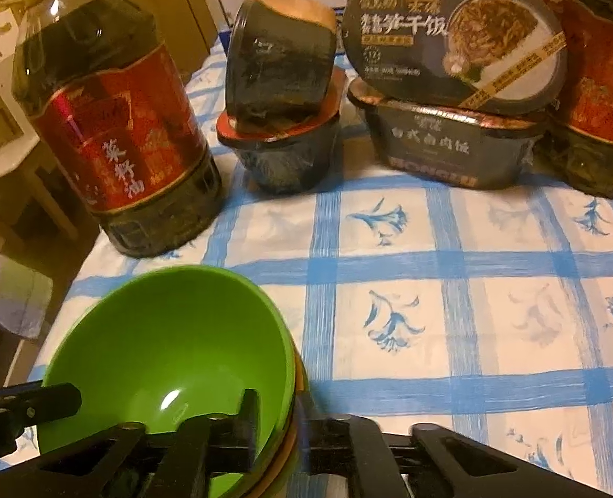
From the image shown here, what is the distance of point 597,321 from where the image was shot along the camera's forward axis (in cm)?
25.5

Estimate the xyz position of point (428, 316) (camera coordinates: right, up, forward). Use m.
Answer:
(0.096, -0.051, 0.293)

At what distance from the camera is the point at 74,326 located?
0.595 feet

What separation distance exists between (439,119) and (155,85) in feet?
0.84

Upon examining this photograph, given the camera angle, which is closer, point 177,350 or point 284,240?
point 177,350

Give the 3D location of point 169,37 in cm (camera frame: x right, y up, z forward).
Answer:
(-57.1, 95.3, 147.1)

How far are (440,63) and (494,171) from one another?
0.12m

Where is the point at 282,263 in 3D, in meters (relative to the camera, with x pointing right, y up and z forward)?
(-0.022, -0.013, 0.358)

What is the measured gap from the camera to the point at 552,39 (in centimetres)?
25.4

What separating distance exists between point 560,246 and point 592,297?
0.06 meters

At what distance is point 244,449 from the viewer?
8.3cm

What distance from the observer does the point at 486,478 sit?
5.9 cm

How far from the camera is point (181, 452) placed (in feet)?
0.23

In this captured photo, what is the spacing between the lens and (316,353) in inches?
11.43

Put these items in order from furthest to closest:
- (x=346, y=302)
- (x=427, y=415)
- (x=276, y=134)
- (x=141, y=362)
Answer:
(x=276, y=134)
(x=346, y=302)
(x=427, y=415)
(x=141, y=362)

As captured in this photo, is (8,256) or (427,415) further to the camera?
(8,256)

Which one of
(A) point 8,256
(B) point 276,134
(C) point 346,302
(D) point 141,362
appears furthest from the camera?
(A) point 8,256

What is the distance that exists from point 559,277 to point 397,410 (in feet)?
0.61

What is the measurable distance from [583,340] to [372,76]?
299 millimetres

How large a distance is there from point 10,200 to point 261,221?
4.810 feet

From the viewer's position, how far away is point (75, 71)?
260mm

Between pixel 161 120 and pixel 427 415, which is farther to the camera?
pixel 161 120

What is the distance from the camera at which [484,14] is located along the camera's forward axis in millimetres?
275
